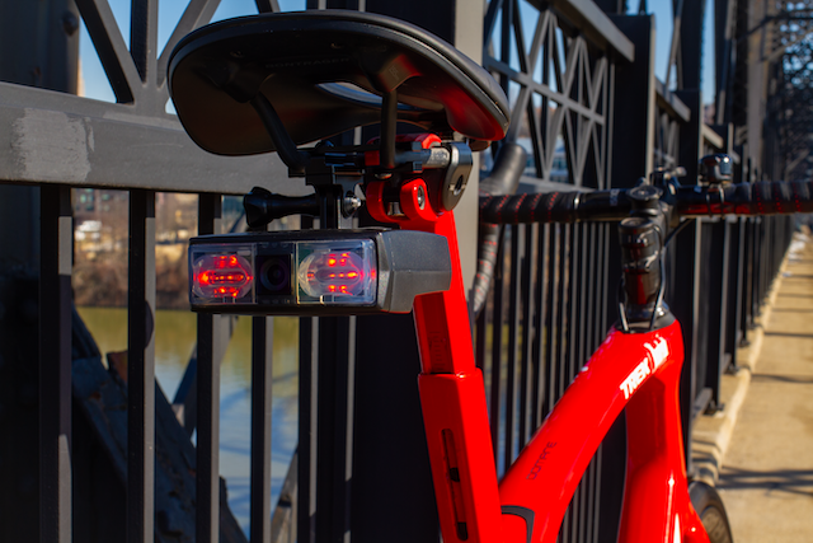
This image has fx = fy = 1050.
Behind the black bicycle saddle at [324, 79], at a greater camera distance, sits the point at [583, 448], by 0.166 m.
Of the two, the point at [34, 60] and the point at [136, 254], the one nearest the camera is the point at [136, 254].
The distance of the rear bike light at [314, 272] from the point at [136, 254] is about 0.187 m.
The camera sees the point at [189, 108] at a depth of 0.583 m.
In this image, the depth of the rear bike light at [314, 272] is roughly 0.512 m.
